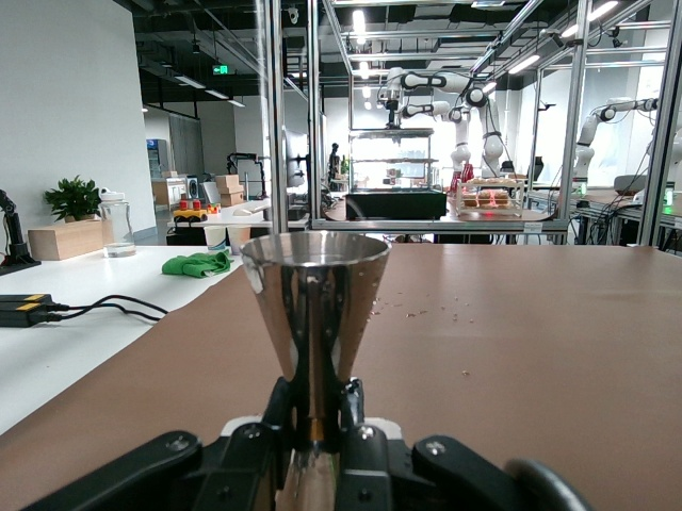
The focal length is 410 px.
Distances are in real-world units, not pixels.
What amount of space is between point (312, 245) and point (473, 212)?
2.15 m

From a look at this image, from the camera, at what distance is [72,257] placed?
1.27 metres

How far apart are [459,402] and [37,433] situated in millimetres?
428

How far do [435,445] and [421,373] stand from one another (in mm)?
419

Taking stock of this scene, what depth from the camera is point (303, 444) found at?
0.467 feet

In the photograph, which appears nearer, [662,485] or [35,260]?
[662,485]

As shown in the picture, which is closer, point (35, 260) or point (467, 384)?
point (467, 384)

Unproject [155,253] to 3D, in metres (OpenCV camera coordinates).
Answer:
(-0.600, -0.020, 1.307)

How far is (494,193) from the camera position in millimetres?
2129

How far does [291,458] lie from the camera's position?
0.466 ft

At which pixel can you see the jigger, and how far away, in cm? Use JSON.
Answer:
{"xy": [314, 309], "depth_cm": 12.0}

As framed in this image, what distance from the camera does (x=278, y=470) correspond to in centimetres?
12.7

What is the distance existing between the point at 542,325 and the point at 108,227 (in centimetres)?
125.3

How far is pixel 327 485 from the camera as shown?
0.454 ft

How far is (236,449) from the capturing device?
0.11 m

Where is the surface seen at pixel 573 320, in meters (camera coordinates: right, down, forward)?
(0.380, 0.101, 0.678)

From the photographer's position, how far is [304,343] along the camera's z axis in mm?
126

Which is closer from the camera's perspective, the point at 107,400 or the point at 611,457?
the point at 611,457
